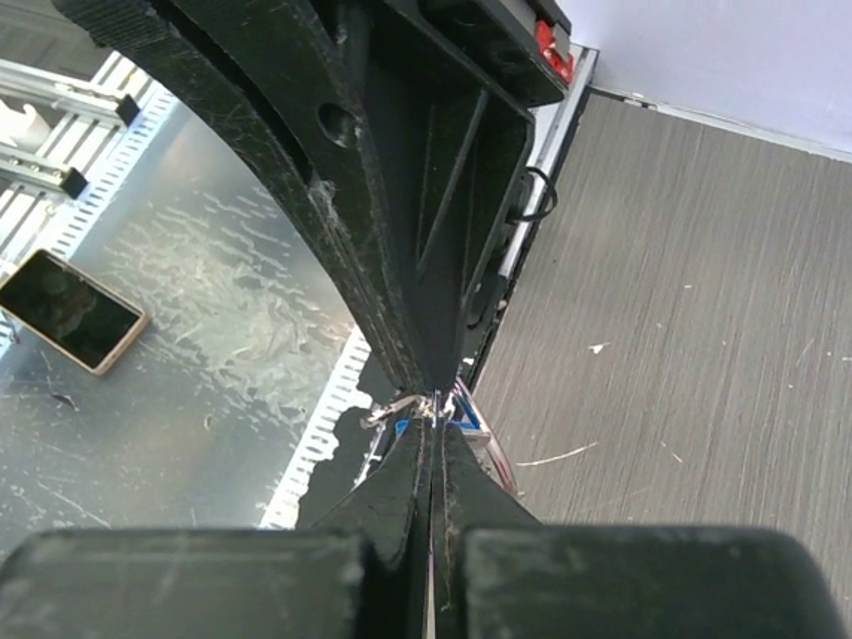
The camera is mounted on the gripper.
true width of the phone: 3 inches
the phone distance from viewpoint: 24 inches
